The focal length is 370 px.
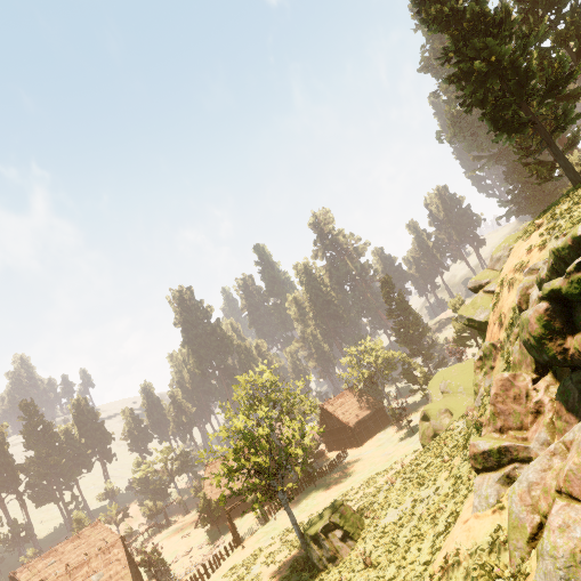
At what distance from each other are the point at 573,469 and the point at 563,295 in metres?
3.71

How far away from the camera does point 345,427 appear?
54582mm

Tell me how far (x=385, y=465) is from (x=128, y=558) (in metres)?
31.1

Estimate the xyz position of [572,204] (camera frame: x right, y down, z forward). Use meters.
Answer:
(12.05, -3.58, 15.22)

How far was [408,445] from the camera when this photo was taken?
1487 inches

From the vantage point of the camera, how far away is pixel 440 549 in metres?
11.9

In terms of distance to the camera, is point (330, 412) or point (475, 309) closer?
point (475, 309)

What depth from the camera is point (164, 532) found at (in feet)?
204

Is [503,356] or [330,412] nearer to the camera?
[503,356]

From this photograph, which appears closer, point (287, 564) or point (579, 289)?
point (579, 289)

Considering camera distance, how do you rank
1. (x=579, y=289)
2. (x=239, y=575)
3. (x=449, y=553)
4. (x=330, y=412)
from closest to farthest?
1. (x=579, y=289)
2. (x=449, y=553)
3. (x=239, y=575)
4. (x=330, y=412)

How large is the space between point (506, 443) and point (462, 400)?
18203 mm

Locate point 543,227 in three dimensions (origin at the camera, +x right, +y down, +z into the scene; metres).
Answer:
(11.44, -2.75, 16.07)

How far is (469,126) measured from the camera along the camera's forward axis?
2658 inches

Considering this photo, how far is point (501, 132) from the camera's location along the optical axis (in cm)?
1936

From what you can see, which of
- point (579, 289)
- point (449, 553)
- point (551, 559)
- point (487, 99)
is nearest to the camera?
point (551, 559)

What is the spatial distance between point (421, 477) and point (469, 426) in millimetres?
4035

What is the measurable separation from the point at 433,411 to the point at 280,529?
62.2 feet

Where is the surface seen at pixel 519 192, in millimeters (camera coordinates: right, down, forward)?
(40323, -16865, 63250)

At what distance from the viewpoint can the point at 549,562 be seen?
5.92 m

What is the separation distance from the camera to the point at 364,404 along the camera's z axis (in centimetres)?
5801

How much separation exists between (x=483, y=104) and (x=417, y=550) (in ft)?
70.9

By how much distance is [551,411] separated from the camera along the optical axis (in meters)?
10.4
